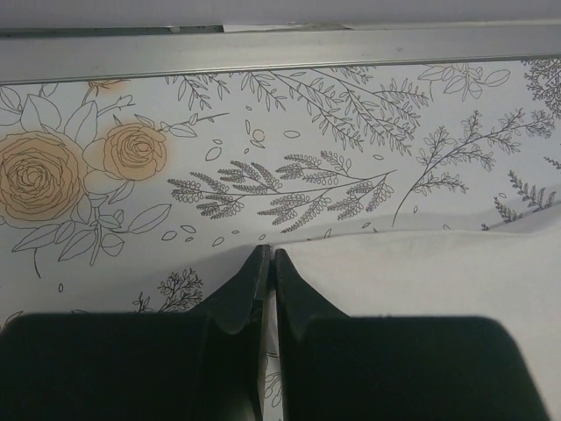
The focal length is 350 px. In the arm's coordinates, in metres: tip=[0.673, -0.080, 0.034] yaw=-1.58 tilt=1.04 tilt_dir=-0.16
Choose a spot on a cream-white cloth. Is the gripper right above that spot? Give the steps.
Cream-white cloth: pixel (501, 276)
Spot straight below the gripper: (265, 255)
Error right in the picture ≈ 0.127 m
Error up in the picture ≈ -0.011 m
Picture right, in the arm's axes = (cos(yaw), sin(yaw)) = (cos(-1.58), sin(-1.58)) = (-0.009, -1.000)
Picture up, in the arm's axes = (-sin(yaw), cos(yaw)) = (1.000, -0.009)
Move = error right × picture right + error up × picture up = 0.127 × (-0.009, -1.000) + (-0.011) × (1.000, -0.009) = (-0.012, -0.127) m
New position = tip + move = (0.673, -0.080) + (-0.012, -0.127) = (0.661, -0.207) m
Distance to move = √((-0.012)² + (-0.127)²) = 0.128 m
Lined up (within 0.02 m)? 0.128 ≥ 0.02, so no
